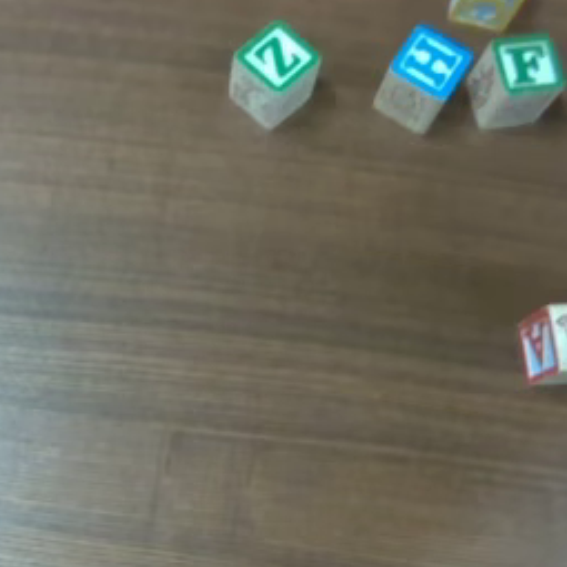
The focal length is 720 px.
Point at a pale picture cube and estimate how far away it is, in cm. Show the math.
Position in the image: (274, 63)
Edges: (242, 105), (305, 42)
Size in the image = sqrt((305 - 242)**2 + (105 - 42)**2) = 89 px
True size ~ 4.0 cm
Depth = focal length * true size / size in the image = 720 * 4.0 / 89 = 32.4 cm
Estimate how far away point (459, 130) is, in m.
0.361
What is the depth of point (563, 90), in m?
0.368
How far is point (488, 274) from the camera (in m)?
0.342
